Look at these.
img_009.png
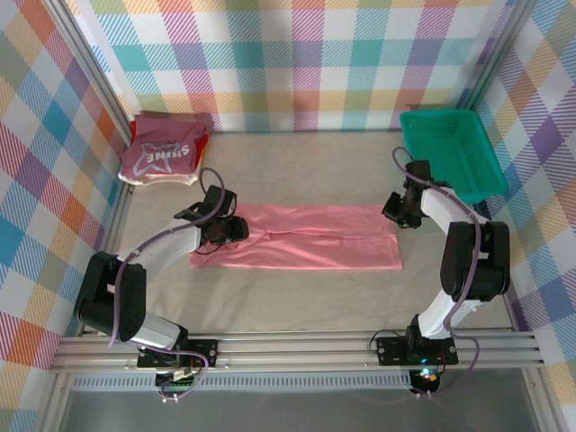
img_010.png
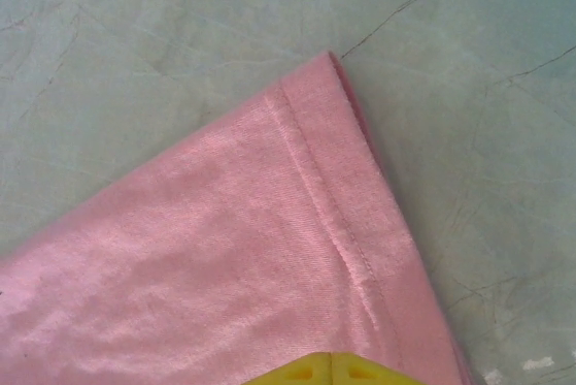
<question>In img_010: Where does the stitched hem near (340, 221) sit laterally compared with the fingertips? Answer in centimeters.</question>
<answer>0.3 cm to the right</answer>
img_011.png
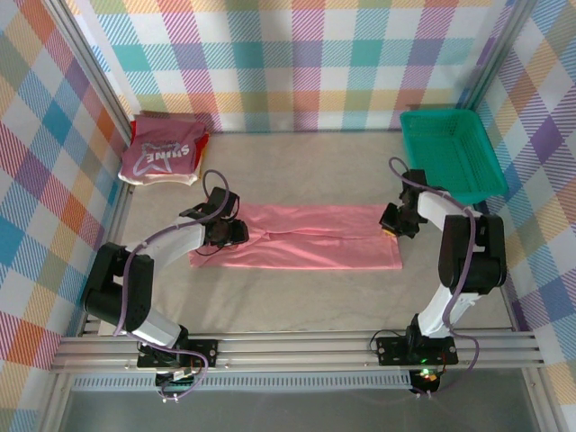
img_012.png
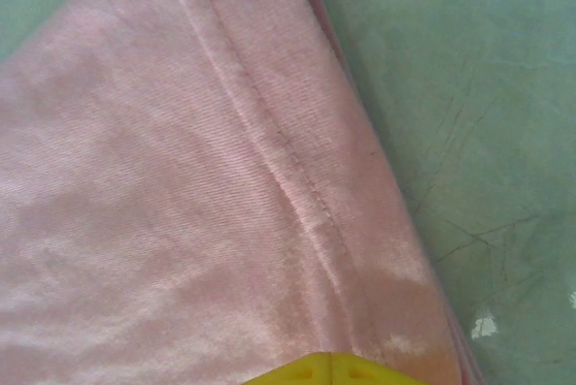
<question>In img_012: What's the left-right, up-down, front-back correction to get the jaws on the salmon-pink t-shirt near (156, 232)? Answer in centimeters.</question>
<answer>4.5 cm to the left, 2.4 cm up, 2.4 cm forward</answer>
